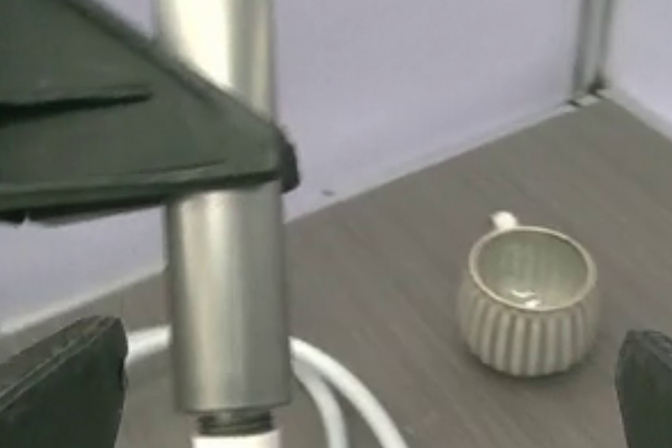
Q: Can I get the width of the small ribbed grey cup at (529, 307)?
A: Roughly 9.7 cm.
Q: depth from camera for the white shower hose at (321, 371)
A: Looks like 62.8 cm.
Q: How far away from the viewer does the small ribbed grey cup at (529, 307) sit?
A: I'd estimate 64.3 cm.
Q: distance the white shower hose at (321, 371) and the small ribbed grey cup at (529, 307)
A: About 15.5 cm, straight-line.
